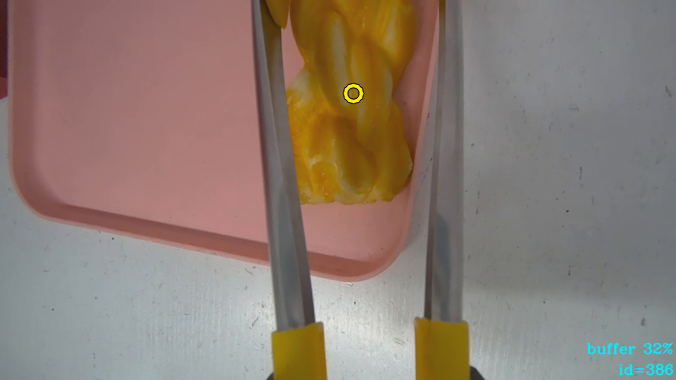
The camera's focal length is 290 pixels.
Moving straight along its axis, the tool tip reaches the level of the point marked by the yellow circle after 7.9 centimeters.
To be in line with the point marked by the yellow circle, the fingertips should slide 0.3 centimeters to the left.
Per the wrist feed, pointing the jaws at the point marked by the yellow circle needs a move up.
